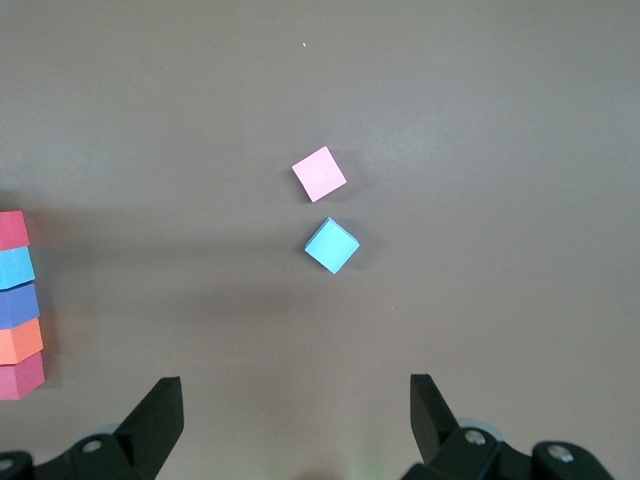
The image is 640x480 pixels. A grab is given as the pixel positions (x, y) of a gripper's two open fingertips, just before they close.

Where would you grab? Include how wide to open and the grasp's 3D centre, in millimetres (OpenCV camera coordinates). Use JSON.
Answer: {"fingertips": [[312, 227], [352, 259]], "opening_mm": 82, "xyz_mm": [15, 4, 618]}

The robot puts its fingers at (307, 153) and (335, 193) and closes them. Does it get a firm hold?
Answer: Yes

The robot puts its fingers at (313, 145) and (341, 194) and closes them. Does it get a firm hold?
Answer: Yes

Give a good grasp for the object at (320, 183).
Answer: [[298, 187], [341, 161]]

